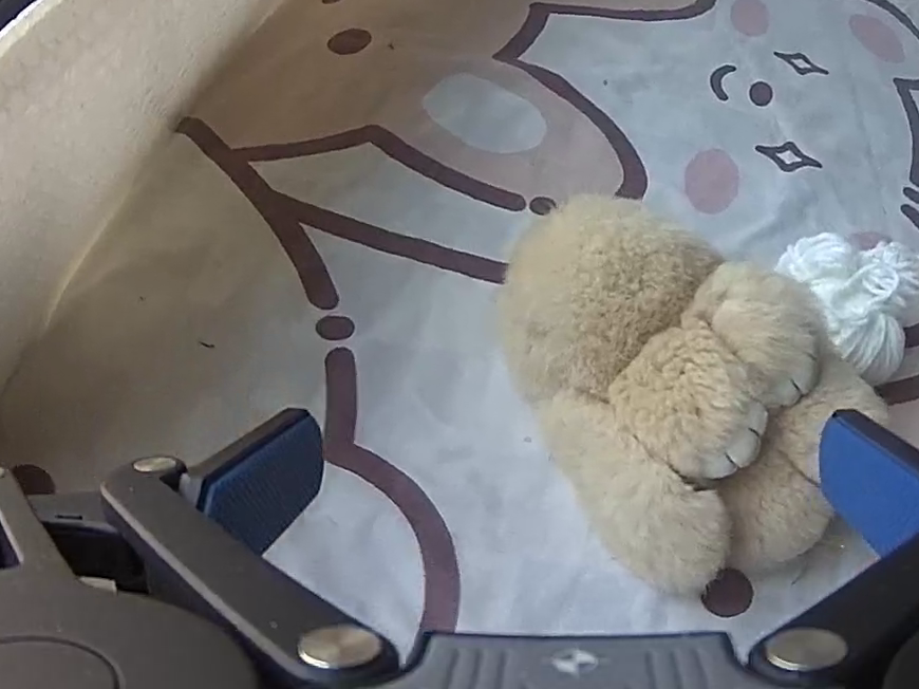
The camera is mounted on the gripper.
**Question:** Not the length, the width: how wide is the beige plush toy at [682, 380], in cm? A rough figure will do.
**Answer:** 10 cm.

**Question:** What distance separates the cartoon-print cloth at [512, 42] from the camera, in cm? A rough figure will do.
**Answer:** 44 cm.

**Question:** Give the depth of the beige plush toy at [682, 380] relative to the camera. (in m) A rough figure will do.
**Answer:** 0.24 m.

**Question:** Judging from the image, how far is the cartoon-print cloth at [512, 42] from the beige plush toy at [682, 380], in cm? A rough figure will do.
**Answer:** 26 cm.

